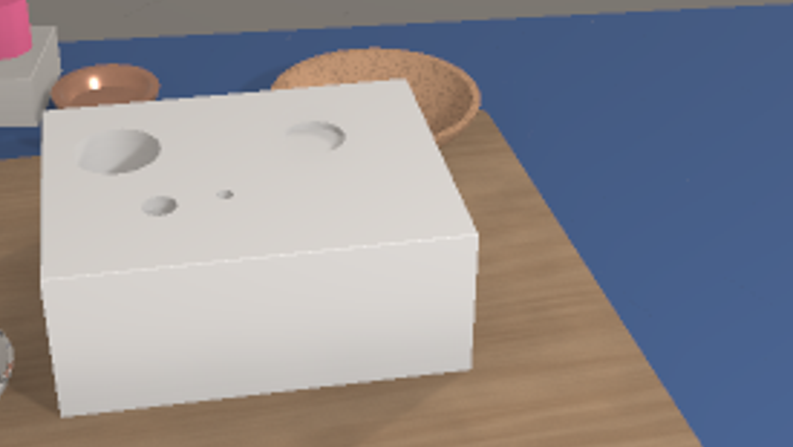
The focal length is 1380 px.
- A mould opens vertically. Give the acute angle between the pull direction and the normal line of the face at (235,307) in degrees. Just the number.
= 90
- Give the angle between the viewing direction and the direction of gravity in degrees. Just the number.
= 57
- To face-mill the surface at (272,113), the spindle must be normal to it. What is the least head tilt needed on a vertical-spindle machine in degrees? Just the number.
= 0
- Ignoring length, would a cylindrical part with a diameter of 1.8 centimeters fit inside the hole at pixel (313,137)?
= Yes.
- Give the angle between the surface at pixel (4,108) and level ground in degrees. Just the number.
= 90
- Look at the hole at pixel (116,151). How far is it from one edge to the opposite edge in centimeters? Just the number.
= 4.0
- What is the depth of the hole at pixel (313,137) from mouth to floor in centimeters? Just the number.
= 0.4
